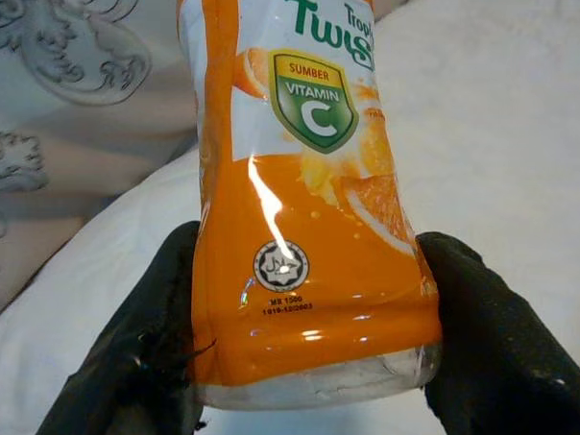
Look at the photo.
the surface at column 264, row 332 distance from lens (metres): 0.063
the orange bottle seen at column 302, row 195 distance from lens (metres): 0.071
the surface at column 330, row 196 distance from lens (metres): 0.073
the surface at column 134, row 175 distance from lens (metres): 0.381
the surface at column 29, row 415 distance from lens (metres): 0.237
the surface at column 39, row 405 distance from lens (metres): 0.239
